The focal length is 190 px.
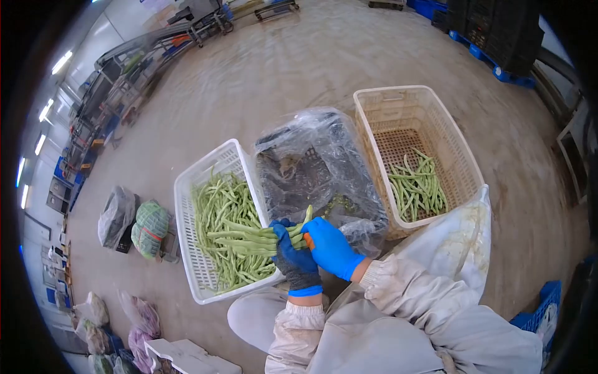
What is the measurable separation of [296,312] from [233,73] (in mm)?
2490

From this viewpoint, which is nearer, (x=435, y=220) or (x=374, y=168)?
(x=435, y=220)

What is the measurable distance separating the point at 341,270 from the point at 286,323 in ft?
0.461

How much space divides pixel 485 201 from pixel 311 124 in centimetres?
65.8

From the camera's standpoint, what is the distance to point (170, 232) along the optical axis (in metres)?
1.055

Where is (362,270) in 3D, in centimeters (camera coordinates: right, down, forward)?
(9.0, 13.1, 31.7)

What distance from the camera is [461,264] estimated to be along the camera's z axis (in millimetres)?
322

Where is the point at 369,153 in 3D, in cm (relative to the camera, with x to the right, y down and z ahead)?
(24.6, -18.4, 77.3)

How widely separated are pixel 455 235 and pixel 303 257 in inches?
14.53

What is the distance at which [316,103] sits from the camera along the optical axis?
1.257 metres

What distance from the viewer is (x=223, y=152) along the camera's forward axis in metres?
0.802

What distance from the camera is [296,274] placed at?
1.087 feet

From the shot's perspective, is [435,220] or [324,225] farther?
[435,220]

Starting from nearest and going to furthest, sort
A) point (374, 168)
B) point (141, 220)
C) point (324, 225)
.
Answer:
1. point (324, 225)
2. point (374, 168)
3. point (141, 220)

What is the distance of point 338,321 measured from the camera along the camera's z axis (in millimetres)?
293

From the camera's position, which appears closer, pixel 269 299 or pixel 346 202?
pixel 269 299

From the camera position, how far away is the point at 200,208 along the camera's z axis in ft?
2.745

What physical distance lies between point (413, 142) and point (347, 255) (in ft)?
3.074

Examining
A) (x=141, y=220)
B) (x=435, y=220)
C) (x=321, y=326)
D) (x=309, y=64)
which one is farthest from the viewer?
(x=309, y=64)

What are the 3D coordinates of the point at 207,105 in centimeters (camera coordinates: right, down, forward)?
(-104.6, -92.8, 156.9)

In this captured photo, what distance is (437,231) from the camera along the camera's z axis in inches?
17.43

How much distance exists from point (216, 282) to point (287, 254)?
639 millimetres

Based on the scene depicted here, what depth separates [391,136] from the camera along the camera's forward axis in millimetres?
1023
